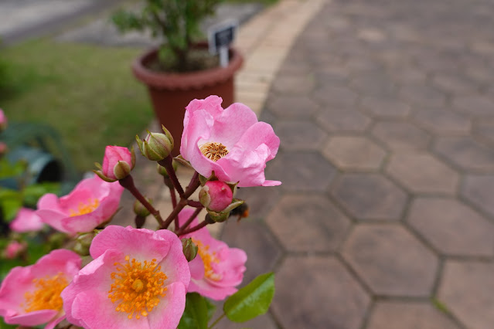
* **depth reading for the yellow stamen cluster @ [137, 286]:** 181 millimeters
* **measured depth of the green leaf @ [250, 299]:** 219 millimeters
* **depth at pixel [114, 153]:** 188 millimeters
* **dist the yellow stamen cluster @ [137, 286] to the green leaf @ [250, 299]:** 60 millimeters
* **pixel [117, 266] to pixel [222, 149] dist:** 61 millimeters
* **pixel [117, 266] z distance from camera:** 185 millimeters
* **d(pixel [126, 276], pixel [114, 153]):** 48 millimeters
